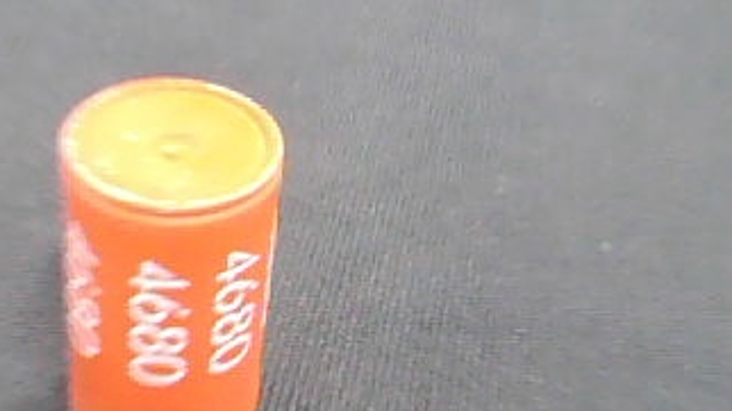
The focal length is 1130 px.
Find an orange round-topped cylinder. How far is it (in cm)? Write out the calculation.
Pixel: (171, 162)
Edges: (64, 272), (269, 272)
Size in pixels = 269 − 64 = 205 px
Physical size ≈ 4.1 cm
Distance from the camera = focal length × physical size / size in pixels = 1130 × 4.1 / 205 = 22.6 cm
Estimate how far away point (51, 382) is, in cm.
26.5
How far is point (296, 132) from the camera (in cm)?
35.6
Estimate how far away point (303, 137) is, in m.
0.35
